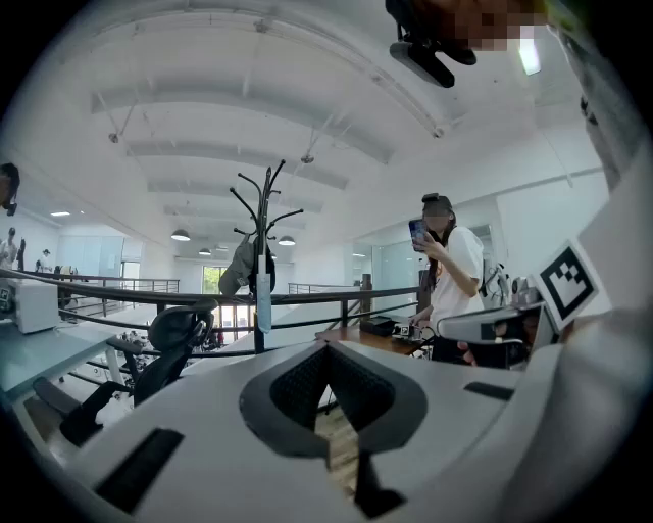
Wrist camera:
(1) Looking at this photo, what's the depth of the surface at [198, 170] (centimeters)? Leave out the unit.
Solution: 279.5
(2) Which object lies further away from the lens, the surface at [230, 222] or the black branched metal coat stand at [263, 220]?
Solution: surface at [230, 222]
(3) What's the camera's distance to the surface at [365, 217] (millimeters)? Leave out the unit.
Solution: 3296
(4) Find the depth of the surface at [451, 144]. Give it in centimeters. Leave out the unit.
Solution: 169.7
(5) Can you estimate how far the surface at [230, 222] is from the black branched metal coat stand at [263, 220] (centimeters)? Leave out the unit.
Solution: 540.0
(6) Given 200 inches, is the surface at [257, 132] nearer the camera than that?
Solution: Yes
